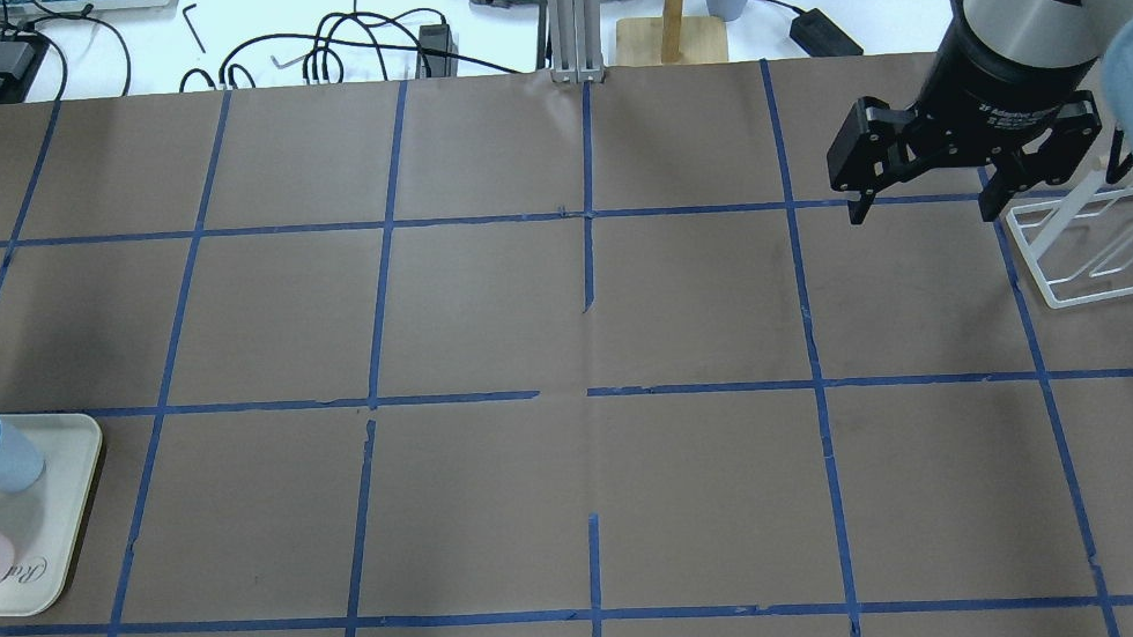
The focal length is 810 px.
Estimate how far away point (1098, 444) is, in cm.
83.0
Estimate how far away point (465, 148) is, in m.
1.04
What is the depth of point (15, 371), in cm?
93.9
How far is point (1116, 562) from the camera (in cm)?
77.9
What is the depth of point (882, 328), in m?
0.90
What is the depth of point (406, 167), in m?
1.03
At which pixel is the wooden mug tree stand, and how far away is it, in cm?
(675, 37), 114.9 cm
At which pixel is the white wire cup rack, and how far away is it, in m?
(1085, 247), 0.919 m
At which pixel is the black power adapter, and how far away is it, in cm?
(812, 30), 116.2 cm
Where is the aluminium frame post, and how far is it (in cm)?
(575, 15), 97.2 cm
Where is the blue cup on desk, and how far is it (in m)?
(727, 5), 1.177 m
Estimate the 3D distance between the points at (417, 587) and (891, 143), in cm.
57.6
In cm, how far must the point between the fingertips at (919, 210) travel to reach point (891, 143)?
7.7
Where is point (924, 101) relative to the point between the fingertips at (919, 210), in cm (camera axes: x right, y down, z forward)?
-4.5, -3.7, -11.0
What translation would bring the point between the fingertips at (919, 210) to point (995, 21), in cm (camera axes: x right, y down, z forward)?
-4.2, -4.8, -18.3
